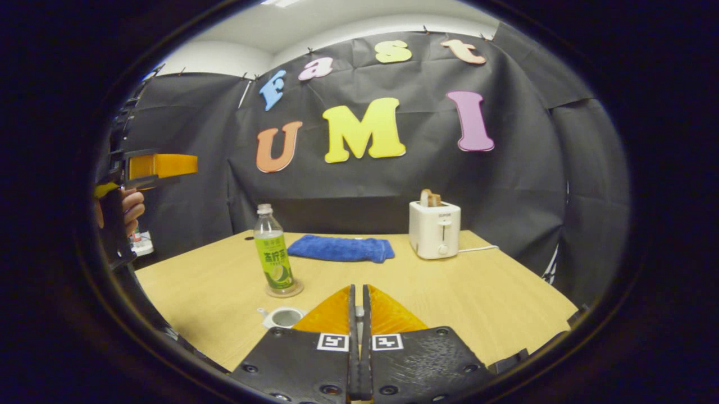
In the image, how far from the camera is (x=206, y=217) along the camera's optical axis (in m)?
0.794

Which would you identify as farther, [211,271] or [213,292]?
[211,271]

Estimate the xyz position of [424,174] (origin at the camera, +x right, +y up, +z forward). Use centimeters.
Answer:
(26.9, 20.1, 67.8)

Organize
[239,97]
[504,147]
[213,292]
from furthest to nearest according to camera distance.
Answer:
[239,97] > [504,147] > [213,292]

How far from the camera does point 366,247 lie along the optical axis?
63.3 cm

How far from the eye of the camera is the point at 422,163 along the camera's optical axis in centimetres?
66.5

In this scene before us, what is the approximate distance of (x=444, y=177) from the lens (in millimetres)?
656

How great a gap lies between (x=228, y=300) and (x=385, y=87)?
40.93 inches

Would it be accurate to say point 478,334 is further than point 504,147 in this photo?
No

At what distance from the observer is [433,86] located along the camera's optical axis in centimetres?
55.4

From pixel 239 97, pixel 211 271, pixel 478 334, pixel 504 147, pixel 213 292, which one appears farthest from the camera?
pixel 239 97

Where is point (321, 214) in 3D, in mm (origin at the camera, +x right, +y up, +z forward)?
(-168, 25, 876)

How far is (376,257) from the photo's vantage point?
1.777ft

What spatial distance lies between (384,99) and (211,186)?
39.97 inches

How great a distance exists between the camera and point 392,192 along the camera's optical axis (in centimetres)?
74.1

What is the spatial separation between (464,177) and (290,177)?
0.801 m

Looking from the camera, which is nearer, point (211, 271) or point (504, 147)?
point (211, 271)

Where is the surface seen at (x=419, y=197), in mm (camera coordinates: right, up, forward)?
(255, 101, 715)

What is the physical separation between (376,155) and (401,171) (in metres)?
0.134

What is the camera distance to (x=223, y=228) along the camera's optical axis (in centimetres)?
92.6

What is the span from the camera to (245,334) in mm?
207

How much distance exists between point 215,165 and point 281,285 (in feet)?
2.994

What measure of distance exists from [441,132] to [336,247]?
0.640 metres
